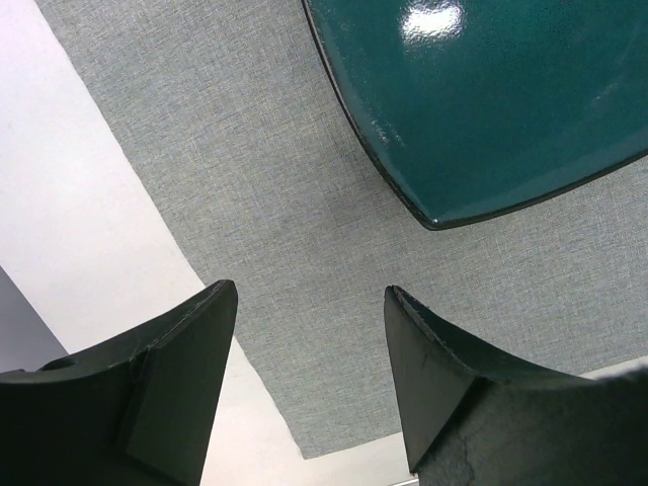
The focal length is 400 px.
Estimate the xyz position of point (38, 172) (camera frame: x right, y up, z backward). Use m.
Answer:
(-0.182, 0.048, -0.253)

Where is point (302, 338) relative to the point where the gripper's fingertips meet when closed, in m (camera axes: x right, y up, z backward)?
(-0.009, -0.046, -0.126)

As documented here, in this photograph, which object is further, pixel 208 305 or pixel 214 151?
pixel 214 151

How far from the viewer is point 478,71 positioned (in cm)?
19.6

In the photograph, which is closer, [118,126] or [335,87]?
[335,87]

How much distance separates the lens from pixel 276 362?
0.284 metres

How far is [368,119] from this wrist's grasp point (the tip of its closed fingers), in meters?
0.105

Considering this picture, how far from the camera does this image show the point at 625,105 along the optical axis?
0.192 metres

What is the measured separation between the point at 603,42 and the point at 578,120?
3.6 centimetres

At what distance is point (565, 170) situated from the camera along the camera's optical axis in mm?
204

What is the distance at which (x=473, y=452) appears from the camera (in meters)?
0.065

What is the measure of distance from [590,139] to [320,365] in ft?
0.690

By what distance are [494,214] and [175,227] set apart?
0.630 ft

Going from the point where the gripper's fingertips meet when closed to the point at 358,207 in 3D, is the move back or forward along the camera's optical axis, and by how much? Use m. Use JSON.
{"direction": "forward", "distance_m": 0.090}

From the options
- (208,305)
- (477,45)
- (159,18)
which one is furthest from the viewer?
(159,18)

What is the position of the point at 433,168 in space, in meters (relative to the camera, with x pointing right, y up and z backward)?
(0.059, 0.042, -0.210)

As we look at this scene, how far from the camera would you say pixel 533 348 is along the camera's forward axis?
25.8 cm

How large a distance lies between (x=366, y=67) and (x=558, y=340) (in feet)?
0.680

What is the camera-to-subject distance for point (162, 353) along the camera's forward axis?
85mm

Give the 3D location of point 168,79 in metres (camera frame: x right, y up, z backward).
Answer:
(-0.088, 0.096, -0.226)

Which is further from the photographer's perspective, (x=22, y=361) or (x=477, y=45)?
(x=22, y=361)

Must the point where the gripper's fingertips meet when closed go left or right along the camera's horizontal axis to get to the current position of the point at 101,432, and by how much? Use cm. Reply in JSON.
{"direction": "left", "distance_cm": 3.0}

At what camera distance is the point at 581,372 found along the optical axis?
260mm

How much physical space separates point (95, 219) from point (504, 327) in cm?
27.6

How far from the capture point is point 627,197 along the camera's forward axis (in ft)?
0.725

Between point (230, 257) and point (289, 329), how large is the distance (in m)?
0.064

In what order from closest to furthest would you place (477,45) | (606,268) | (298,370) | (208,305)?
(208,305) < (477,45) < (606,268) < (298,370)
